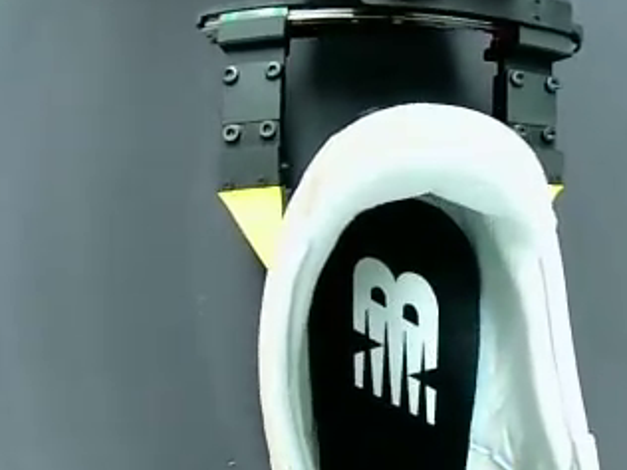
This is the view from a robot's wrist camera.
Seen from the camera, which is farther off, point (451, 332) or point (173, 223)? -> Point (173, 223)
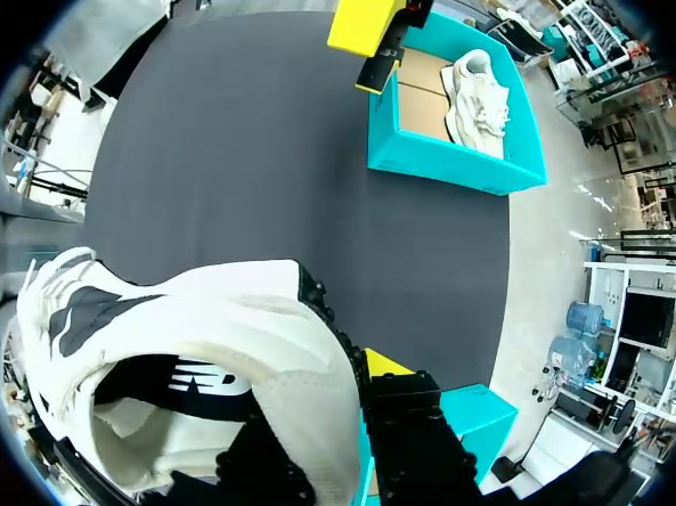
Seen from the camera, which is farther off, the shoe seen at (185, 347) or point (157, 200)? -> Point (157, 200)
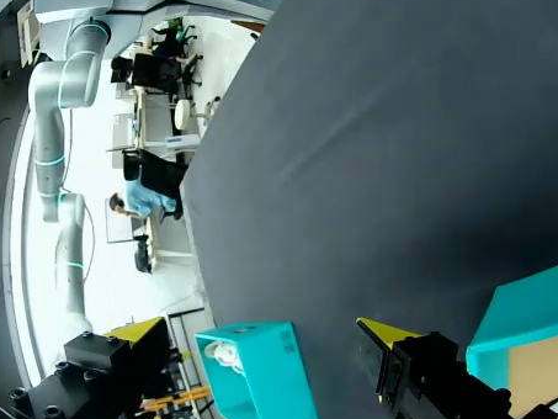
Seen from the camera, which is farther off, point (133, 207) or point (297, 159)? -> Point (133, 207)
